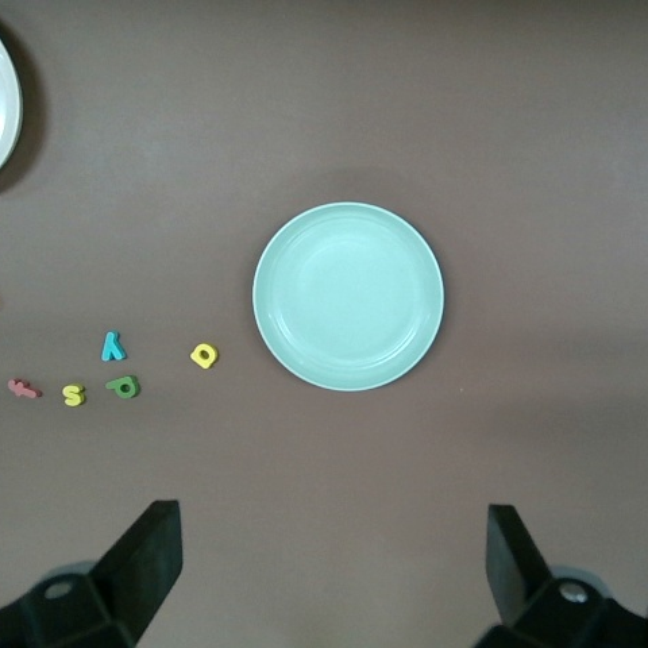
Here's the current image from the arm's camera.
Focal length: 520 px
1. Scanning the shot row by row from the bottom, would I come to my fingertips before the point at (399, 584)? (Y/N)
N
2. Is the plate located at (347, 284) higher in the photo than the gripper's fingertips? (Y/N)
Y
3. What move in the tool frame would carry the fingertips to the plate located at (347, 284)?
1.3 centimetres left; 5.8 centimetres up; 40.7 centimetres forward
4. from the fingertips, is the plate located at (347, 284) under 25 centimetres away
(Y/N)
N
